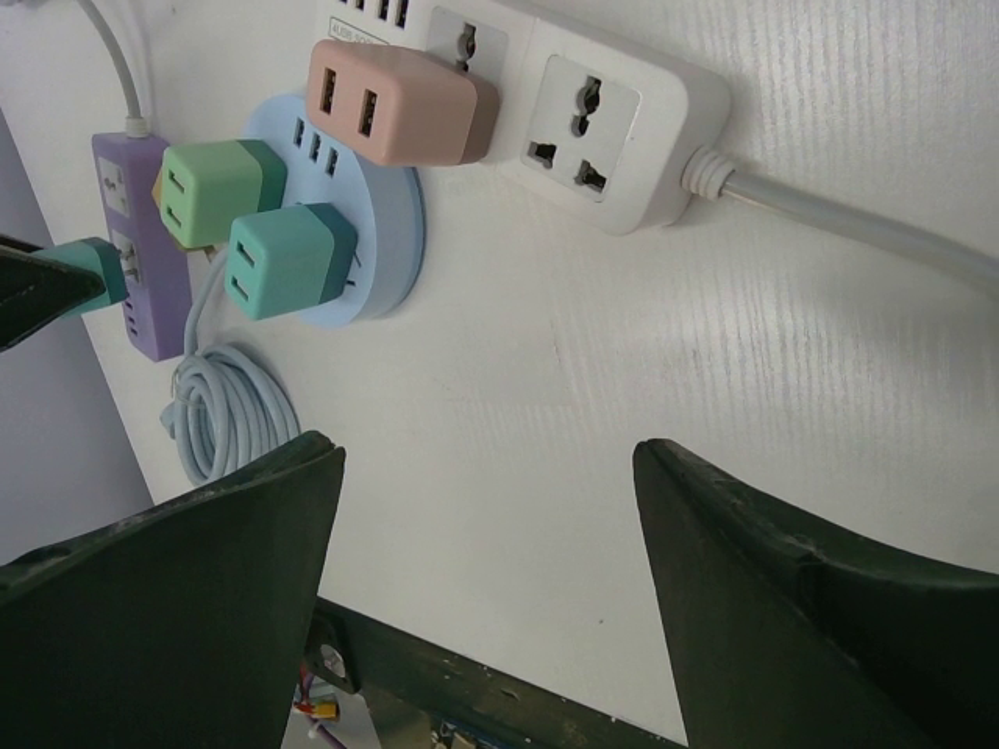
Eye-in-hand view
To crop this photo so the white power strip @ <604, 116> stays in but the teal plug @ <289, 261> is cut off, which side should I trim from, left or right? Left
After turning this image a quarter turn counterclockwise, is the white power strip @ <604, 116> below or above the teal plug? Above
